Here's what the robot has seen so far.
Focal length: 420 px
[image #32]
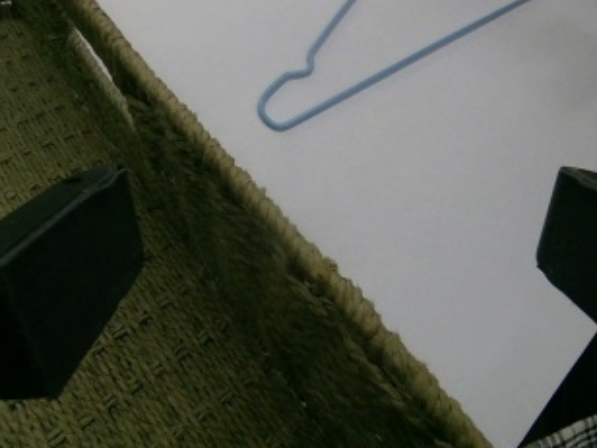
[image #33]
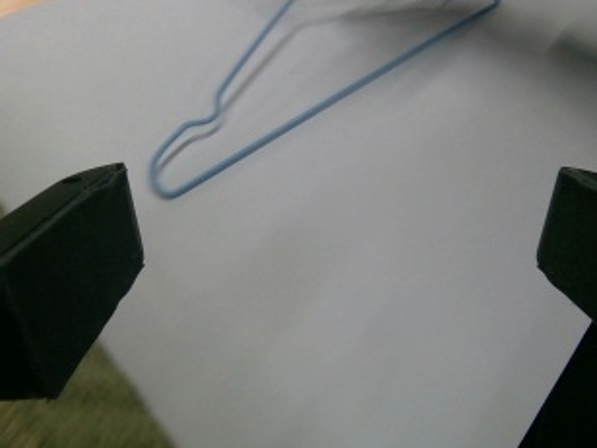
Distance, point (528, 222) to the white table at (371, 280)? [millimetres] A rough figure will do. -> 124
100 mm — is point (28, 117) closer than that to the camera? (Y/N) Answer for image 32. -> N
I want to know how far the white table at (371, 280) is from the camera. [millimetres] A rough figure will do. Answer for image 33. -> 257
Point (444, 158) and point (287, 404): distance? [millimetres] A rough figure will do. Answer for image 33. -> 207
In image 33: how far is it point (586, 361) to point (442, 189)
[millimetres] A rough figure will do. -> 139
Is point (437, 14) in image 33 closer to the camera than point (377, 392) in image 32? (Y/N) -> N
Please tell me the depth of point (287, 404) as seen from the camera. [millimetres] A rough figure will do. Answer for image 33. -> 218
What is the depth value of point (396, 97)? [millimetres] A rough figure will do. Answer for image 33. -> 343
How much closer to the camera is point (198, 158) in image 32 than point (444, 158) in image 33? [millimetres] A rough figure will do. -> 195
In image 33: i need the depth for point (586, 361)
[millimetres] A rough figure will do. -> 246
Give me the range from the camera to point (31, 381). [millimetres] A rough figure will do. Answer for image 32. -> 63
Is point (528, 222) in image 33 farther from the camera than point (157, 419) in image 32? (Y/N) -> Y
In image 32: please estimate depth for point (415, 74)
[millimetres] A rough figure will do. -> 345
